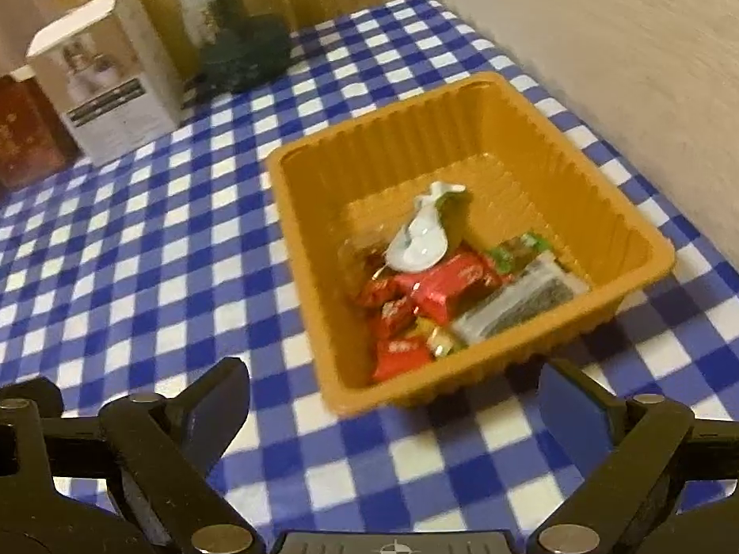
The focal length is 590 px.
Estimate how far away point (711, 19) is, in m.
0.297
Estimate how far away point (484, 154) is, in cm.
51.8
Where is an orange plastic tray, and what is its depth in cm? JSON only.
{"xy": [349, 181], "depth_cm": 50.5}
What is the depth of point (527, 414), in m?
0.331
